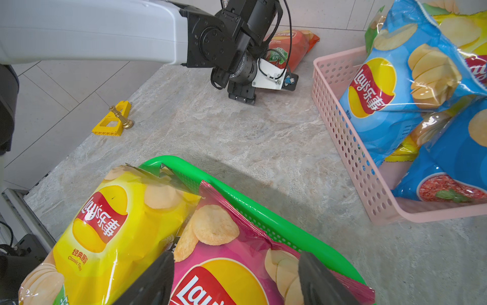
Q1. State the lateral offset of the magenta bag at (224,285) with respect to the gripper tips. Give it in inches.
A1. Left by 0.5 in

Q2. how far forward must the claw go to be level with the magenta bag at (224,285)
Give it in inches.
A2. 1.2 in

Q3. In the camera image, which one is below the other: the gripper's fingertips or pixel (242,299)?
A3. Pixel (242,299)

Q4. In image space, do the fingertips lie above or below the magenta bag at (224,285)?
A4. Above

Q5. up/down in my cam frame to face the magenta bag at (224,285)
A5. Down

